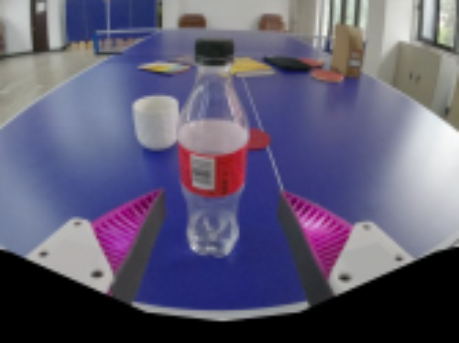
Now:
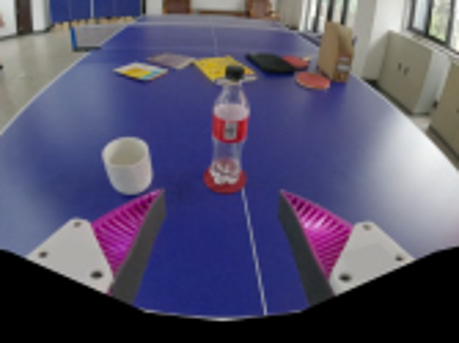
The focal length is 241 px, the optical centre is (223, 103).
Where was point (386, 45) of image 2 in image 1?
[397, 56]
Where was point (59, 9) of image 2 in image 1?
[75, 28]
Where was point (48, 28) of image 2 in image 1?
[64, 47]
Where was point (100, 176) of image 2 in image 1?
[126, 137]
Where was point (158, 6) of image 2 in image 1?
[173, 28]
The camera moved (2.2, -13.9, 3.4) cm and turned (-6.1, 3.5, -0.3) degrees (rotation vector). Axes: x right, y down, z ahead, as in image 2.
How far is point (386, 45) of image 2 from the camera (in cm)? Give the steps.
Match in image 1: (397, 56)
Lens distortion: too large to triangulate
Estimated depth ≈ 292.8 cm
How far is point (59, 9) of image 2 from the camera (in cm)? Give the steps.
Match in image 1: (75, 28)
Lens distortion: too large to triangulate
Estimated depth ≈ 547.1 cm
